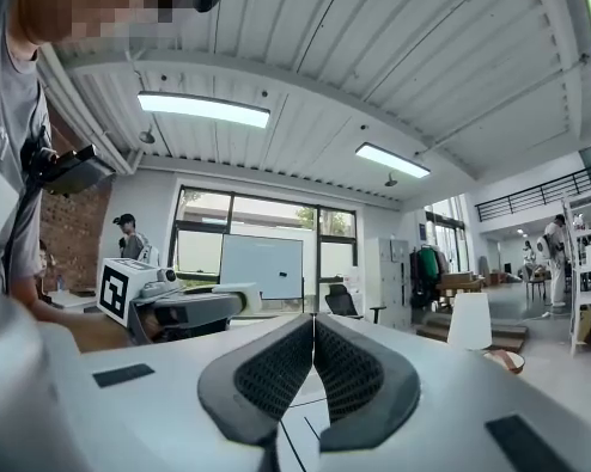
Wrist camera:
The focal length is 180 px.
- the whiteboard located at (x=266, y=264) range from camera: 8.5ft
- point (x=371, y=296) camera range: 10.3ft
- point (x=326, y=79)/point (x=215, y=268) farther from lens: point (x=215, y=268)
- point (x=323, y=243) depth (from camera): 11.9ft
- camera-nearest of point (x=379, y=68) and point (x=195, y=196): point (x=379, y=68)
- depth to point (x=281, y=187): 10.7ft
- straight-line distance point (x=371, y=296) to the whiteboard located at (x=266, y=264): 6.7ft
